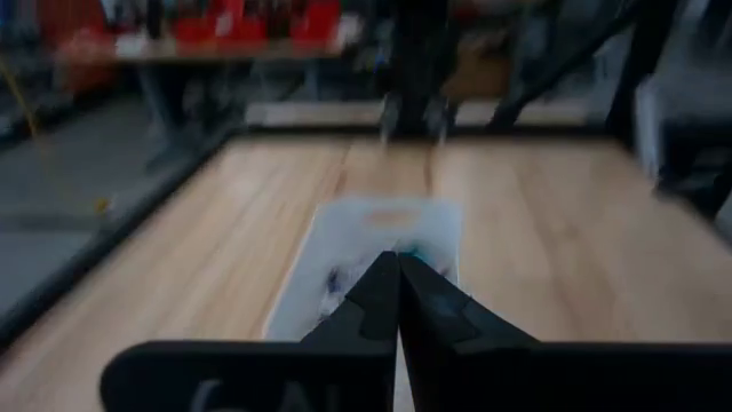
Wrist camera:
Q1. Is it point <464, 112> or point <653, 326> that's farther from the camera?
[A] point <464, 112> [B] point <653, 326>
A1. A

Q2. camera to point <588, 327> distance pls
[A] 17.9 centimetres [B] 33.2 centimetres
A2. B

Q3. In terms of distance to the camera, which is greater: point <673, 112> or point <24, 325>?
[A] point <673, 112> [B] point <24, 325>
A3. A

Q4. Can you tell if point <56, 338> is closer to the camera than point <105, 110>?
[A] Yes [B] No
A4. A

